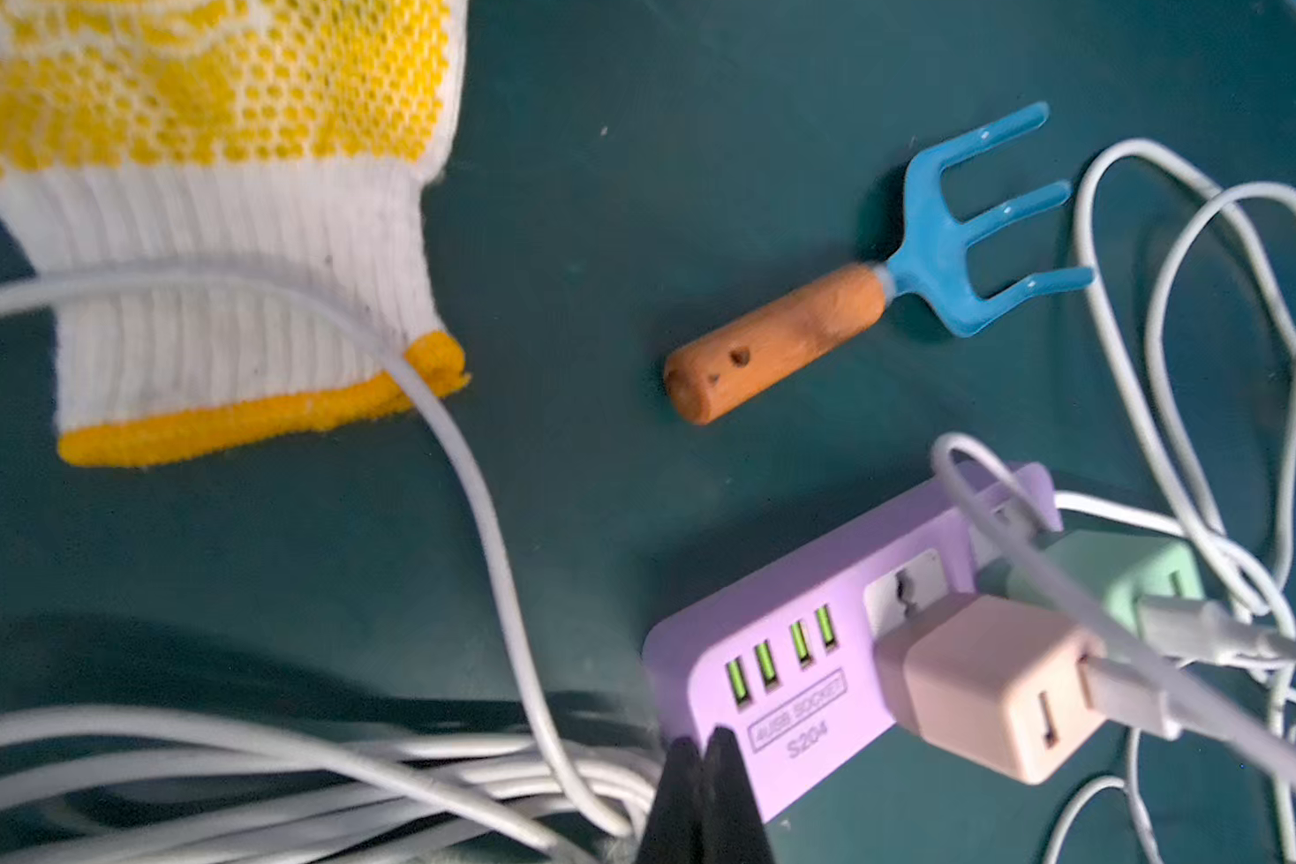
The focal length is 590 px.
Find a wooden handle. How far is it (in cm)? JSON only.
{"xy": [769, 344], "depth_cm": 17.9}
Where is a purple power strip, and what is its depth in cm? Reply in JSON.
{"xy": [810, 716], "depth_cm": 16.6}
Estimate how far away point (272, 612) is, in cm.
13.9
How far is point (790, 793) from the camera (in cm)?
16.1
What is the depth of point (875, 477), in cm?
22.1
